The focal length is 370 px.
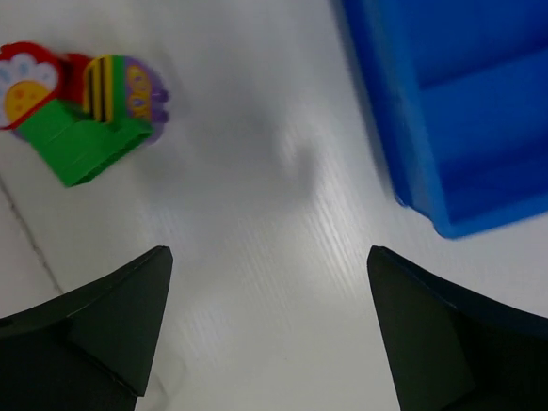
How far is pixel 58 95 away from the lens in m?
0.23

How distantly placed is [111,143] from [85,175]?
28 millimetres

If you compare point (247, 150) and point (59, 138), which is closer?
point (59, 138)

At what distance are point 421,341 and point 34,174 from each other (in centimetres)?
30.8

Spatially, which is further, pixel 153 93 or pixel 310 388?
pixel 310 388

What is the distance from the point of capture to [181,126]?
0.946 ft

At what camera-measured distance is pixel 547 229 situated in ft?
1.00

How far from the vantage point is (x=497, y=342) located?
0.07 metres

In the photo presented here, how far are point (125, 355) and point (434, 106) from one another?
271 mm

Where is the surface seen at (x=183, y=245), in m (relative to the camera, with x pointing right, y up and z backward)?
(-0.075, -0.032, -0.305)

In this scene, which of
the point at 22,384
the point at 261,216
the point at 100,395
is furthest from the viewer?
the point at 261,216

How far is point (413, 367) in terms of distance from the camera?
0.10 meters

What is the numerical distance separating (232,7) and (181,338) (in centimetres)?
27.1

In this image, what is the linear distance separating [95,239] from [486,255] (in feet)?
1.07

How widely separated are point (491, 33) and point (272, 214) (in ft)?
0.71

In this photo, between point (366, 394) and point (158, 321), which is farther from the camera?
point (366, 394)

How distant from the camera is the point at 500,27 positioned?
0.27 metres

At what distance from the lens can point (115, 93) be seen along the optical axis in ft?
0.84

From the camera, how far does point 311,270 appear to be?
12.22 inches

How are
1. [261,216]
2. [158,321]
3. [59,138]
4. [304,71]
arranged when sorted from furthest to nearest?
[261,216] > [304,71] > [59,138] > [158,321]

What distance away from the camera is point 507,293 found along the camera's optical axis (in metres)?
0.32

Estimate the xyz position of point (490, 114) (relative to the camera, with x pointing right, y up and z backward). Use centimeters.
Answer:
(16.9, 7.1, -28.5)

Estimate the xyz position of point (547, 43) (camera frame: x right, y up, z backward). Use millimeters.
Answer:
(207, 123, -276)
